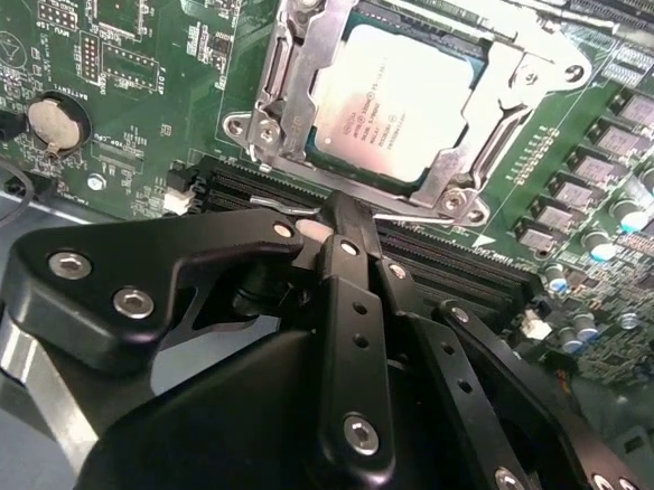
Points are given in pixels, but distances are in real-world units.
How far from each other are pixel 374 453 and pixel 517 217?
13.0cm

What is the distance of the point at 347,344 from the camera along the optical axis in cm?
8.0

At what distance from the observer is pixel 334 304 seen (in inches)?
3.52

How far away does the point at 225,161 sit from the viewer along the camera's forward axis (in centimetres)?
17.0

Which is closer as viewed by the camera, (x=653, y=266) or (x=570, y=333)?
(x=653, y=266)

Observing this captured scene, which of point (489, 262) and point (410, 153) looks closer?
point (410, 153)

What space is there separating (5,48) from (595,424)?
28.0 cm

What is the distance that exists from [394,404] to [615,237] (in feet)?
0.43

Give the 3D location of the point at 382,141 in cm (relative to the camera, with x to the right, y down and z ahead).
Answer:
(1.8, -3.4, 14.7)

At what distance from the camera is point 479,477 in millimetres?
66

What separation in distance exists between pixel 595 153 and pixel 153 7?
0.15 metres

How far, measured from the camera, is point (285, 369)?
7.8 centimetres

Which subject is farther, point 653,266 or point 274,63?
point 653,266

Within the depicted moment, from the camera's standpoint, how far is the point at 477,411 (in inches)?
3.14

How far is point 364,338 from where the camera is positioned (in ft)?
0.28

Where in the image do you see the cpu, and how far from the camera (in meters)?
[398,101], 0.139 meters

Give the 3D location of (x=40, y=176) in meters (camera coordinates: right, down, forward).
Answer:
(-0.124, -0.030, 0.187)

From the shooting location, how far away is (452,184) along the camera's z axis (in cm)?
15.6
